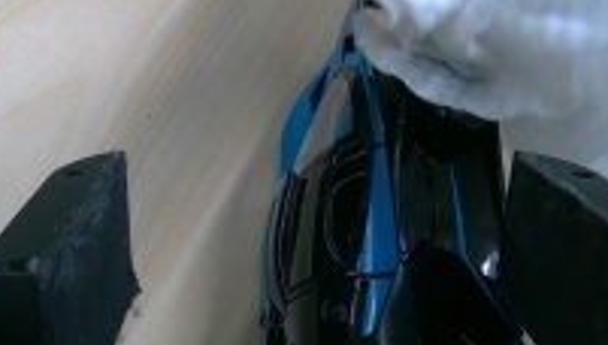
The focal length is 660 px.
**how far the spot at [434, 122] from the spot at [294, 225]
I need it in meters.**
It comes to 0.028 metres.

**Verify: the spot at [337, 328] has smaller depth from the camera than the spot at [210, 207].**
yes

**Where along the depth axis is the spot at [279, 328], counting from the camera? I need it in meters.**
About 0.108 metres.

